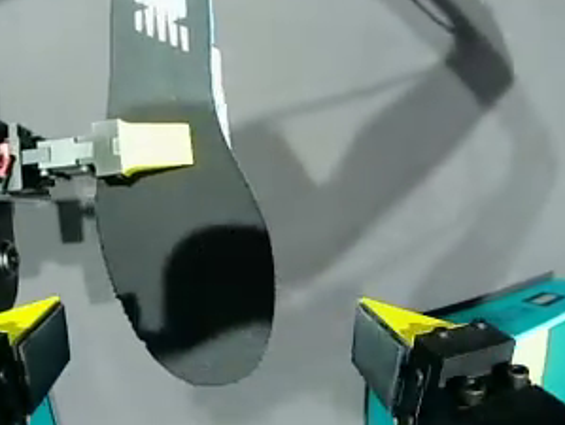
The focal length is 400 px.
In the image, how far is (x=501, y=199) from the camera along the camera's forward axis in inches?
21.22

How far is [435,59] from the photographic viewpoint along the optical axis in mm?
511

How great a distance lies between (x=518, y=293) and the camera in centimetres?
53.2

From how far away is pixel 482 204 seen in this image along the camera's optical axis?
20.87 inches

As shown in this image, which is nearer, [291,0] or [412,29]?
[291,0]

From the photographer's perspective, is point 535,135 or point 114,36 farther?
point 535,135

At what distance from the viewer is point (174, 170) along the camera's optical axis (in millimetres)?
201

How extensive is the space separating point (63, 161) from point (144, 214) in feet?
0.167

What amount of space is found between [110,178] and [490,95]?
0.555 m

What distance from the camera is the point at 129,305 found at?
7.85 inches

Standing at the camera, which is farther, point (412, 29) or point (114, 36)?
point (412, 29)

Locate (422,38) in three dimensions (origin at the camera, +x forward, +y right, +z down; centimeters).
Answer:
(50.6, 20.6, -23.8)

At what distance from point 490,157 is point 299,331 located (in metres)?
0.365

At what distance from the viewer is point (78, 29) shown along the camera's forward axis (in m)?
0.403

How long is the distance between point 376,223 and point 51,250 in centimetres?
38.9

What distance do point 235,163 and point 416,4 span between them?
0.463m

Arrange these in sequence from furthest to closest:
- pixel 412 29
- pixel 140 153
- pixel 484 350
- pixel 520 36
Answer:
pixel 520 36
pixel 412 29
pixel 140 153
pixel 484 350

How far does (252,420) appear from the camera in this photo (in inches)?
18.03

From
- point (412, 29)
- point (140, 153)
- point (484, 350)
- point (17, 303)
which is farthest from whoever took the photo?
point (412, 29)

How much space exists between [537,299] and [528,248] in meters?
0.101

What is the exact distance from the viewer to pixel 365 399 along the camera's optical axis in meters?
0.493

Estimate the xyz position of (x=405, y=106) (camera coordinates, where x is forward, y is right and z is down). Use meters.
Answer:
(0.499, 0.165, -0.135)

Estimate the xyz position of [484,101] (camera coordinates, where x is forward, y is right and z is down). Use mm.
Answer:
(532, 309, -156)
